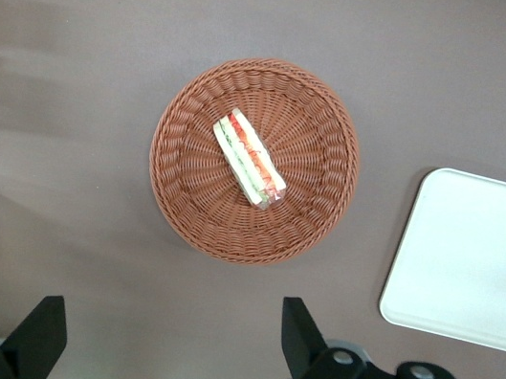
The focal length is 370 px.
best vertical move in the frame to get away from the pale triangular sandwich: down
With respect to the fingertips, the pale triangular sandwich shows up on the right side of the frame.
